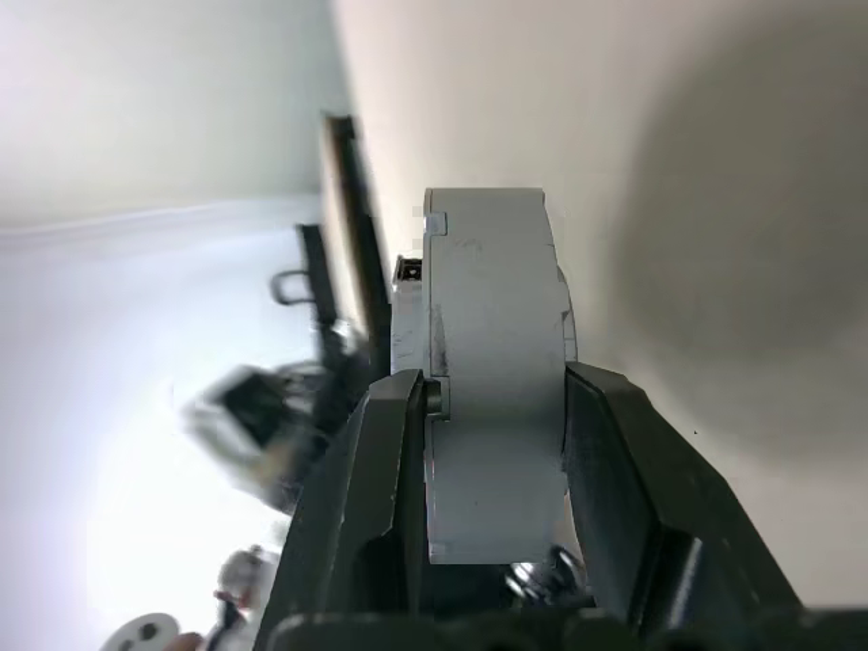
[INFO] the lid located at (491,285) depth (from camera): 98mm.
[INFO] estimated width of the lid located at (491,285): 24mm.
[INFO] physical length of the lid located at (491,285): 79mm.
